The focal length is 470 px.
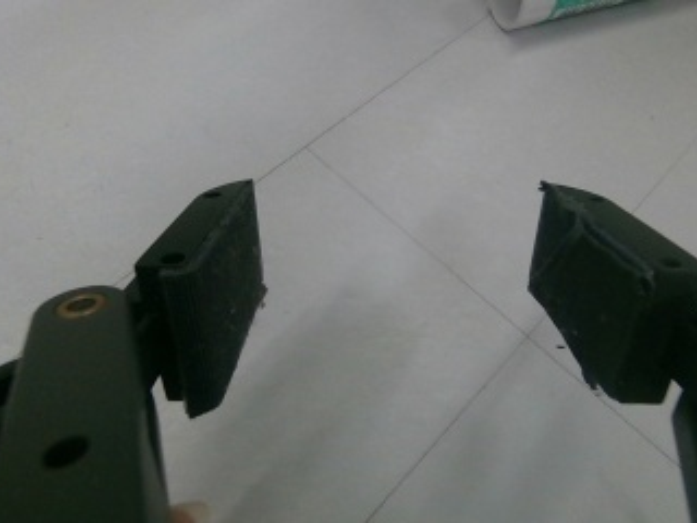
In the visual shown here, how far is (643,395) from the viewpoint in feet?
0.262

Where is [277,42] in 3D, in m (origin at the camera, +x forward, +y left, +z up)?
(0.183, 0.027, 0.084)

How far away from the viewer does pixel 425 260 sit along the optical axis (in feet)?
0.459

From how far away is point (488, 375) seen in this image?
12.4cm

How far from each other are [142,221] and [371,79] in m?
0.094

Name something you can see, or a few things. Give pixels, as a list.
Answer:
- glue stick (558,9)

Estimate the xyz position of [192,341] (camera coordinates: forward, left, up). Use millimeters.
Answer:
(79, 26, -13)

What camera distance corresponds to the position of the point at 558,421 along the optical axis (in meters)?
0.119

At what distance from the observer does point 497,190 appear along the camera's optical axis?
15.1 centimetres

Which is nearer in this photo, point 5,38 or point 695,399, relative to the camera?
point 695,399

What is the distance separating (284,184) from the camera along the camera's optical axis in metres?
0.153

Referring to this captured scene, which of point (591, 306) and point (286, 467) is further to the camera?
point (286, 467)

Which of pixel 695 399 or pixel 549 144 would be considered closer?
pixel 695 399

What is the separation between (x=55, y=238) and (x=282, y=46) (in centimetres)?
10.5

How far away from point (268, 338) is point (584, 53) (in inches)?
6.30

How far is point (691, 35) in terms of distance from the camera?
0.183 metres

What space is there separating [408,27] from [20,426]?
0.601 feet

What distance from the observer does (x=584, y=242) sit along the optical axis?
85 millimetres
